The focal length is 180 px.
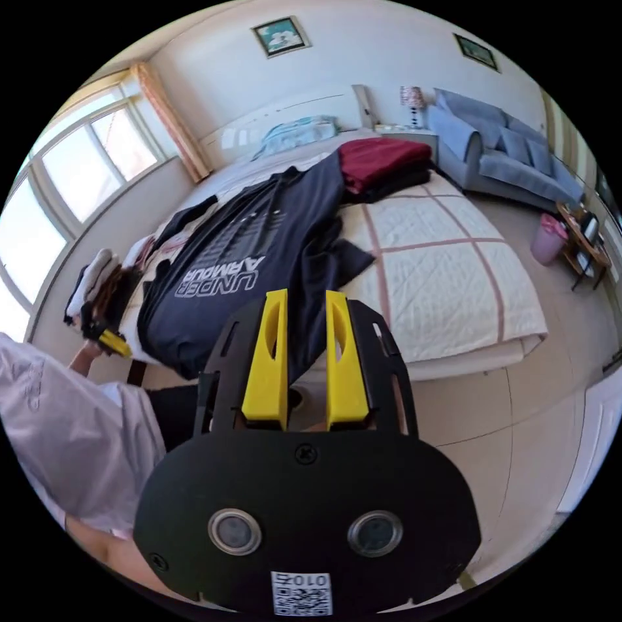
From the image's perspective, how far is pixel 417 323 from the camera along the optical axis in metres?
0.226

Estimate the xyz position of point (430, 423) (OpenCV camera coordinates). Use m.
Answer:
(0.498, 0.457, 0.574)

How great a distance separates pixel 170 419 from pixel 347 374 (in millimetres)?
463

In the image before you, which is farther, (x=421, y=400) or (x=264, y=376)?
(x=421, y=400)

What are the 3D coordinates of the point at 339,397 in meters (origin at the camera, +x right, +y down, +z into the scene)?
(0.011, 0.032, 0.063)

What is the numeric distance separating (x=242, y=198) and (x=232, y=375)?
777 millimetres

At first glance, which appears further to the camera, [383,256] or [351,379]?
[383,256]

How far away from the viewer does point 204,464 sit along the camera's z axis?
37 mm

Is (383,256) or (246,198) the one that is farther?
(246,198)

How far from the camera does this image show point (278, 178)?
2.180ft

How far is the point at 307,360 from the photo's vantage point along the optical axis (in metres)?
0.254

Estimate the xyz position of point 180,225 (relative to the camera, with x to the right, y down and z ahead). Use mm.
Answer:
(-529, -349, 583)

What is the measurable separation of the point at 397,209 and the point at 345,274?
0.759 ft

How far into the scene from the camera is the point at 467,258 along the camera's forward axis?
0.756 feet

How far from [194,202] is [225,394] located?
1638 mm

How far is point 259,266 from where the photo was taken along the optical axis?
0.367 m

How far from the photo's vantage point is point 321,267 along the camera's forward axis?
297 millimetres

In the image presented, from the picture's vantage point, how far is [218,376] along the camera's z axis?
0.228 ft

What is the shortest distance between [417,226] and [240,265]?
0.383 metres

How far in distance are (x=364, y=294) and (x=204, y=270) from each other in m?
0.419

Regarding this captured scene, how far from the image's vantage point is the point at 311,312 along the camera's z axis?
0.890 feet

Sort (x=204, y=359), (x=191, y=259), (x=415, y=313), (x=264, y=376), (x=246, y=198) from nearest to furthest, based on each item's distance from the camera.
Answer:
(x=264, y=376)
(x=415, y=313)
(x=204, y=359)
(x=191, y=259)
(x=246, y=198)

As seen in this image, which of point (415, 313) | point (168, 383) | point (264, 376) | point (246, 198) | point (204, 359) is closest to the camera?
point (264, 376)
